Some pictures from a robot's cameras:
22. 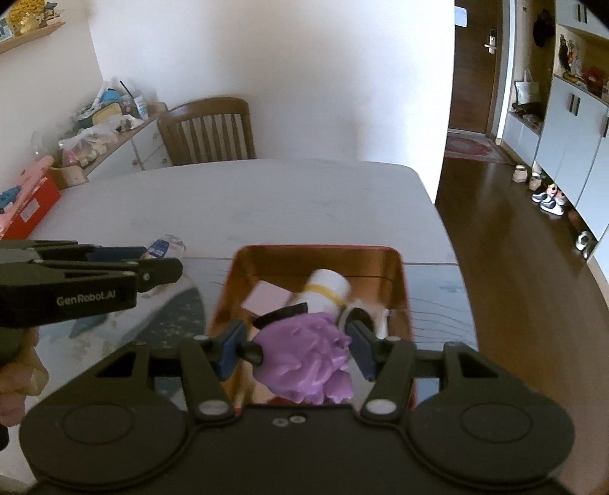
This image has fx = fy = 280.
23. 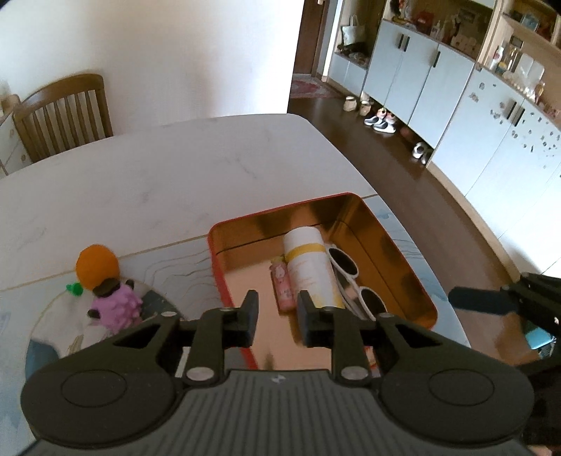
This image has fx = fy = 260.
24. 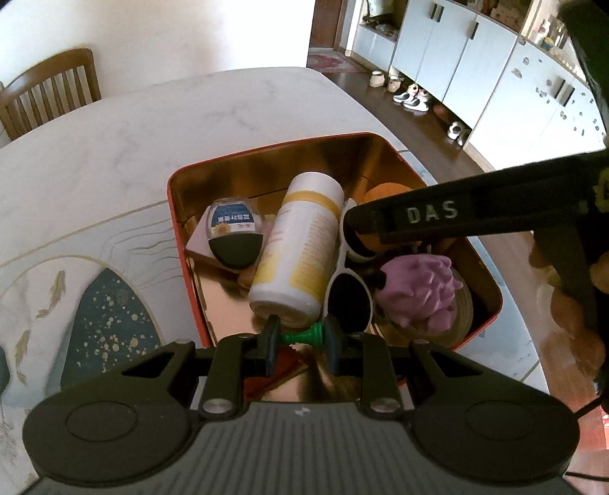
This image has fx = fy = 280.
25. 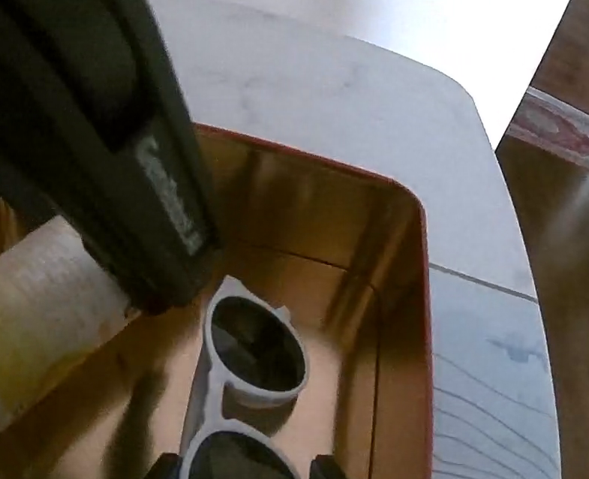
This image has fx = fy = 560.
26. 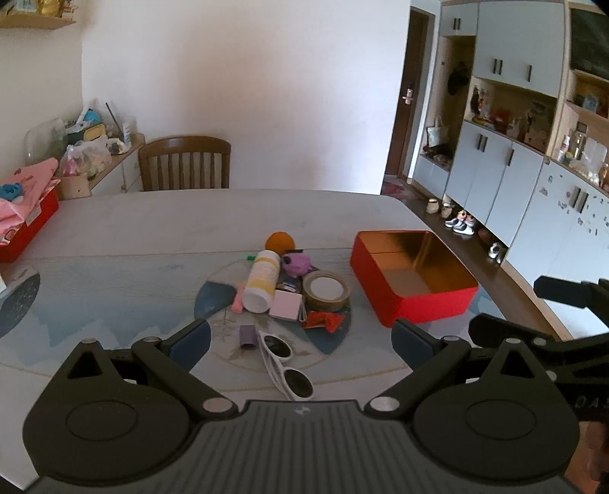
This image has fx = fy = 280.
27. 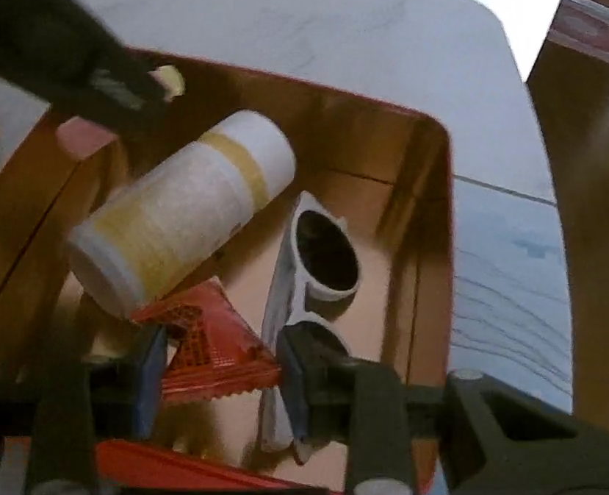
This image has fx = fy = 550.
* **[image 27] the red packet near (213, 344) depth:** 14.1 centimetres
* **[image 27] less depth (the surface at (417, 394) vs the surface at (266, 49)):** the surface at (417, 394)
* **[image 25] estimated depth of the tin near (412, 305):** 18.4 centimetres
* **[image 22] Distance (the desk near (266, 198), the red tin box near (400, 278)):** 29.0 centimetres
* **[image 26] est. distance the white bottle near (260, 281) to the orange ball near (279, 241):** 10.5 centimetres
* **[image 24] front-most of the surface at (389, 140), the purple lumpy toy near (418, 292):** the purple lumpy toy near (418, 292)
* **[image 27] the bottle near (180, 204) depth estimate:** 21.1 centimetres
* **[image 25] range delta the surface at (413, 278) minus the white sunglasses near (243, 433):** 5.3 centimetres
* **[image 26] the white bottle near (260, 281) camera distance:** 41.1 centimetres
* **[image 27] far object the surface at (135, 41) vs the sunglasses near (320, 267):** the surface at (135, 41)
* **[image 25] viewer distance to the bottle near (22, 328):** 13.7 centimetres
